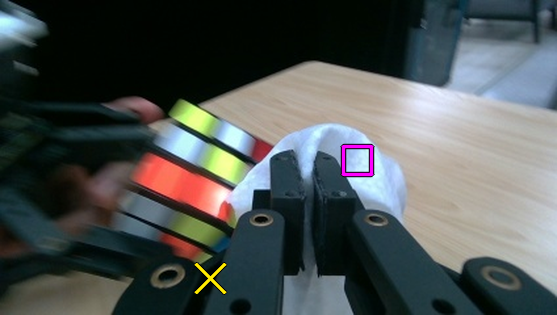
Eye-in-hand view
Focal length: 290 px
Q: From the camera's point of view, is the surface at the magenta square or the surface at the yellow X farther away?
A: When the surface at the yellow X and the surface at the magenta square are compared by camera distance, the farther is the surface at the magenta square.
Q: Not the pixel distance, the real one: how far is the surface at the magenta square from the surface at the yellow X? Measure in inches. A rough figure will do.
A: A string stretched from the surface at the magenta square to the surface at the yellow X would measure 3 inches.
